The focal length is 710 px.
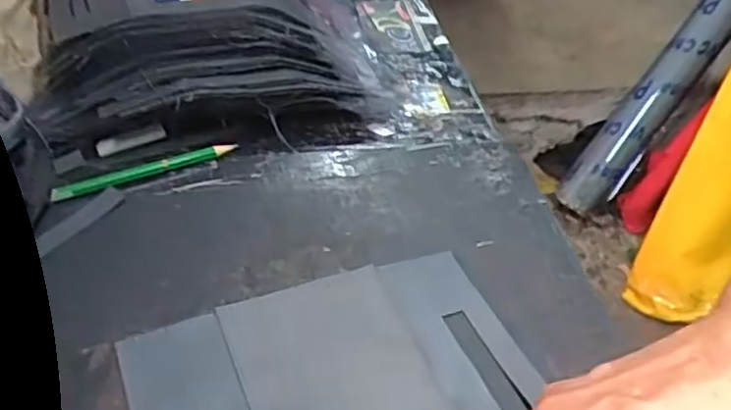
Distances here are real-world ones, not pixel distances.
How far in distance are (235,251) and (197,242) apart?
0.073 ft

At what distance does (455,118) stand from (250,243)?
20.6cm

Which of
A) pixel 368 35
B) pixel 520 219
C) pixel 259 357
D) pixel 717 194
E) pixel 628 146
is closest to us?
pixel 259 357

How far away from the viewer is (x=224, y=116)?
48.8 cm

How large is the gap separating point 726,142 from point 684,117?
11.16 inches

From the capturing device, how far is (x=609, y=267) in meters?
1.701

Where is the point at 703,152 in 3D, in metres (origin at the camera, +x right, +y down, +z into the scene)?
(0.725, -0.113, 1.522)

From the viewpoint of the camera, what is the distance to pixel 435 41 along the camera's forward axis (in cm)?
62.4

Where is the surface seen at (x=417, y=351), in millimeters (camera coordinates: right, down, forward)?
(25, 70, 339)

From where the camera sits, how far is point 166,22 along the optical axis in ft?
1.474

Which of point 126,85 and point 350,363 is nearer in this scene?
point 350,363

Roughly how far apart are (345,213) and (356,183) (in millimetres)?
28

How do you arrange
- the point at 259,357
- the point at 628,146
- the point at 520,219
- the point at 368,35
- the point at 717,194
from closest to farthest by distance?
the point at 259,357 → the point at 520,219 → the point at 368,35 → the point at 717,194 → the point at 628,146

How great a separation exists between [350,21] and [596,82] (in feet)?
4.460

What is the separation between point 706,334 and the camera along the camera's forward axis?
0.232 metres

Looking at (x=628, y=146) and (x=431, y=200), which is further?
(x=628, y=146)

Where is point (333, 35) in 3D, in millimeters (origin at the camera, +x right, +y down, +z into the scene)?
(-26, -138, 579)

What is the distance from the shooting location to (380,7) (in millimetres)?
672

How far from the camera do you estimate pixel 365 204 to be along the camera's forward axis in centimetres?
41.9

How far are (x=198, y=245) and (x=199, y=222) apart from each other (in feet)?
0.062

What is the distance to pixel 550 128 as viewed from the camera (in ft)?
6.295

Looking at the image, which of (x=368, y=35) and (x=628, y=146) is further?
(x=628, y=146)

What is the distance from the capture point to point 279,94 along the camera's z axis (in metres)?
0.477
